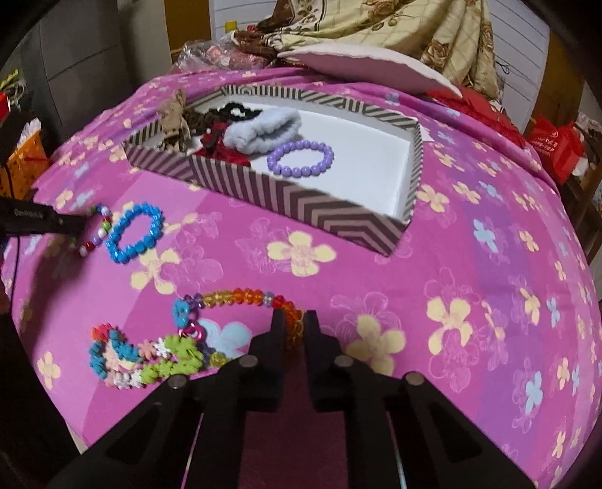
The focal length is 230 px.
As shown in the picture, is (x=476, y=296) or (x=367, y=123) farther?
(x=367, y=123)

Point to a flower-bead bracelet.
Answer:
(124, 351)

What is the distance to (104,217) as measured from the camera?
7.11 inches

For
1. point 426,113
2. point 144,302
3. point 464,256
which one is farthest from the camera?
point 426,113

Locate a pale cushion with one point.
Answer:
(369, 63)

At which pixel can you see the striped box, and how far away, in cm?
(301,199), 15.5 cm

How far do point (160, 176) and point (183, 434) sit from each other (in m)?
0.25

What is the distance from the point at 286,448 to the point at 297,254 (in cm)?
12.6

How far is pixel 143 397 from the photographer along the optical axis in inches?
3.97

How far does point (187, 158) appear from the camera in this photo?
17.4 cm

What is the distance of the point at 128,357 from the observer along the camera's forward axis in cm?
10.7

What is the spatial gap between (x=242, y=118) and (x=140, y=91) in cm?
63.9

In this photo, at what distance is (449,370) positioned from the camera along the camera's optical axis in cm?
11.0

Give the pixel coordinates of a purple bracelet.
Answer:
(297, 172)

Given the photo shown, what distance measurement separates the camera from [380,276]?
0.15 metres

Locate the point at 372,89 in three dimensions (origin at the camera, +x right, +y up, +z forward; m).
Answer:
(0.179, 0.368, 0.383)

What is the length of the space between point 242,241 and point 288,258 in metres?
0.04

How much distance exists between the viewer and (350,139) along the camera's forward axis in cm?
25.6

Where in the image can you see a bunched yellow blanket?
(395, 26)

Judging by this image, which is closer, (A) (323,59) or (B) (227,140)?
(B) (227,140)

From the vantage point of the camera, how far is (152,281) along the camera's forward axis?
14.7 centimetres

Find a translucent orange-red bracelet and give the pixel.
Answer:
[240,295]

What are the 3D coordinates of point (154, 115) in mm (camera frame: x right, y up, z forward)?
(-278, 288, 342)
